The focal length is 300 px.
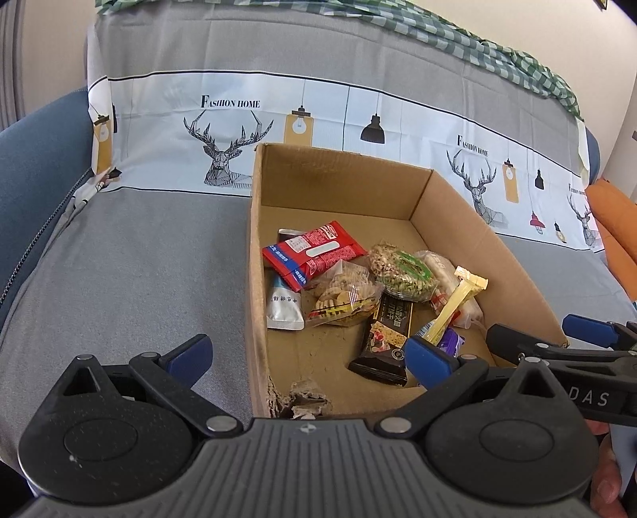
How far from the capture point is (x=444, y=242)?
0.408 m

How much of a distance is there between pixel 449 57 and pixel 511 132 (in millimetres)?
298

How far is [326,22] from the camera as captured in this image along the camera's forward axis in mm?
480

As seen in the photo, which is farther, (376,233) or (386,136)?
(386,136)

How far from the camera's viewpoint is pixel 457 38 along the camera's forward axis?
528mm

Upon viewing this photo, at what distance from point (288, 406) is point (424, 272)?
257 mm

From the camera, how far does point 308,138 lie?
593 millimetres

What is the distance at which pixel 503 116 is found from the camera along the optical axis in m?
0.649

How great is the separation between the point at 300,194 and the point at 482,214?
492 millimetres

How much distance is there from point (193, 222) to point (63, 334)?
0.254 metres

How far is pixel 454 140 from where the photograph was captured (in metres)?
0.640

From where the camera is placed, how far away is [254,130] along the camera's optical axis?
56.3 cm

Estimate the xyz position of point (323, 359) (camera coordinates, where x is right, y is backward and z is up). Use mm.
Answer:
(12, -271, -88)

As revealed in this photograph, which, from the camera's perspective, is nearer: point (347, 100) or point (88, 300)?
point (88, 300)

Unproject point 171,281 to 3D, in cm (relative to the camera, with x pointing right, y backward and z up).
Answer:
(-16.9, -33.3, -1.8)

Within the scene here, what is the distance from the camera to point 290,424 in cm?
6.0

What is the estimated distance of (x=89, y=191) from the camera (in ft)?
1.378

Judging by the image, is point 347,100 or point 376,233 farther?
point 347,100

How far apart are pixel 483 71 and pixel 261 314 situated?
88.1 cm

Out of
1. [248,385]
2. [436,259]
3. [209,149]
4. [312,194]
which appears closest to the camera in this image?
[248,385]

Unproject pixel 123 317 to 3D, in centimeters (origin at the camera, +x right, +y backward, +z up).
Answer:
(-20.8, -27.9, -5.7)

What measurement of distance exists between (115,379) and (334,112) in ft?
2.095

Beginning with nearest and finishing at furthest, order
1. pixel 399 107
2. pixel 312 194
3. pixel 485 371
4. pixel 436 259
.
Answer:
pixel 485 371, pixel 436 259, pixel 312 194, pixel 399 107
